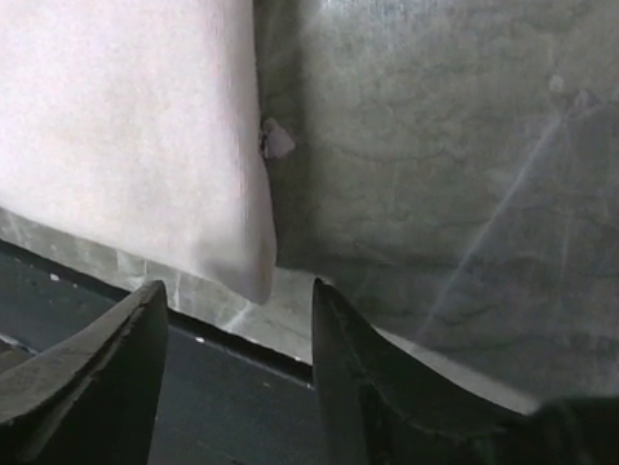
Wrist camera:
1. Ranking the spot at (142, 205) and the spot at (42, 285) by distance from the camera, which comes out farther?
The spot at (42, 285)
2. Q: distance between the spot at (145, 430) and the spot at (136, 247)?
5.2 cm
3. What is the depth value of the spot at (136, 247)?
15.6 cm
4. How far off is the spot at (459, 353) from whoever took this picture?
14.0 cm
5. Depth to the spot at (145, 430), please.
12.1 cm
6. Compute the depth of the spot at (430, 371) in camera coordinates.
9.3 cm
